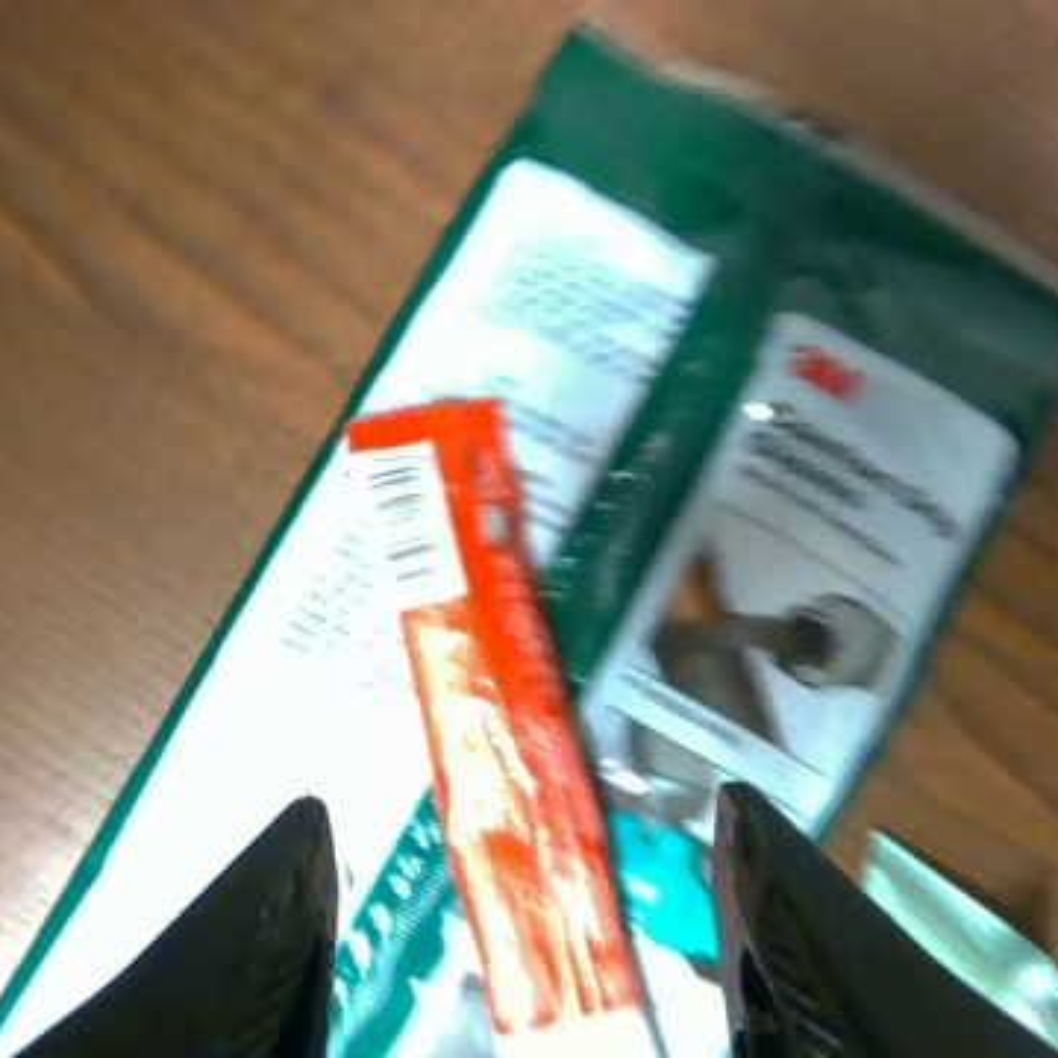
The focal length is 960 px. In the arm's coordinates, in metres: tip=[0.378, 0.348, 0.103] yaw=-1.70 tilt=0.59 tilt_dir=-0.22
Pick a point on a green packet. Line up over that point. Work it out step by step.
Green packet: at (695, 283)
Spot straight below the gripper: (475, 778)
Gap right in the picture ≈ 0.046 m
Gap up in the picture ≈ 0.103 m
Picture right, in the arm's axes = (cos(yaw), sin(yaw)) = (cos(-1.70), sin(-1.70)) = (-0.129, -0.992)
Picture up, in the arm's axes = (-sin(yaw), cos(yaw)) = (0.992, -0.129)
Move = gap right * picture right + gap up * picture up = 0.046 * (-0.129, -0.992) + 0.103 * (0.992, -0.129) = (0.096, -0.059) m
Target = tip + move = (0.378, 0.348) + (0.096, -0.059) = (0.474, 0.289) m
Distance to move = sqrt(0.096^2 + (-0.059)^2) = 0.113 m
Lined up before the move (within 0.02 m)? 0.113 >= 0.02, so no
